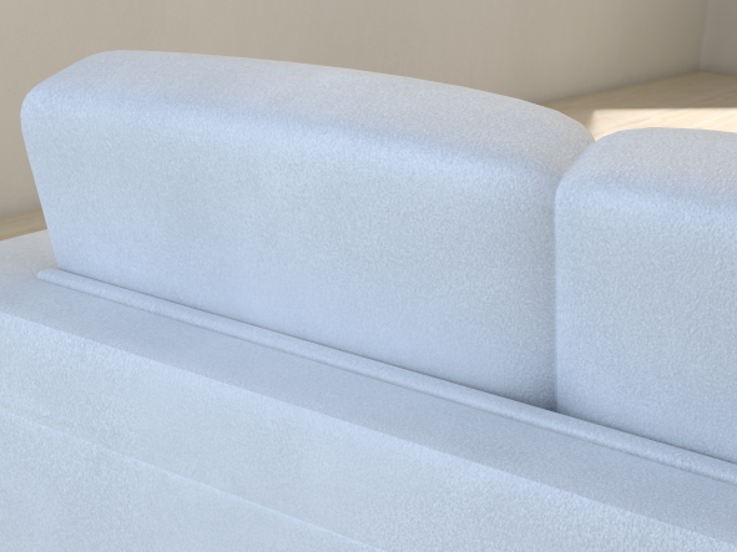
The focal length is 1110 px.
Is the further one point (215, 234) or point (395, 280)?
point (215, 234)

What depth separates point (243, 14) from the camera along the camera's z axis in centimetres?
448

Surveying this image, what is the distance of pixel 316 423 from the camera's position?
1032 millimetres

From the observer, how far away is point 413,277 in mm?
1062

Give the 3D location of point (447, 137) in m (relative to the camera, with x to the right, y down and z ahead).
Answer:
(0.07, -0.13, 1.00)

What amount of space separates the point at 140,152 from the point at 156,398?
0.84ft

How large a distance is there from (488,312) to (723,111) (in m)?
7.36

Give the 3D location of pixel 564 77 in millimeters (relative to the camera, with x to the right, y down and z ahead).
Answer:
(1385, -1405, 7696)

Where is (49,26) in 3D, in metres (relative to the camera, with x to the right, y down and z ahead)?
(-1.03, -0.81, 3.65)

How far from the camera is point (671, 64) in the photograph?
9.97 metres

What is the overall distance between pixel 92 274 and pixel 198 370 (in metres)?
0.29

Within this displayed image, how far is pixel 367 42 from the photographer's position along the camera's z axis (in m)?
5.34

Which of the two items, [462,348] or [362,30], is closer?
[462,348]

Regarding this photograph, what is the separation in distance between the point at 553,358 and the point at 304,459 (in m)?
0.25

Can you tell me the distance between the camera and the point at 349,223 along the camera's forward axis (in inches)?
42.1

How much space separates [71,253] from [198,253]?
0.20m

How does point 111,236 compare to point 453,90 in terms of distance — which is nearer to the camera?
point 453,90

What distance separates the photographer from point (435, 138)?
1.00m

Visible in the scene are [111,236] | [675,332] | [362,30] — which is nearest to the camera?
[675,332]

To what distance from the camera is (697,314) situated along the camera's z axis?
0.91 m

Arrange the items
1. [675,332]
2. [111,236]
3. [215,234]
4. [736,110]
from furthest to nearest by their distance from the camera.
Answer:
1. [736,110]
2. [111,236]
3. [215,234]
4. [675,332]

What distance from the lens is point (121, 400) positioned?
115 cm

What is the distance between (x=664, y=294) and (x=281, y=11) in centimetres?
399
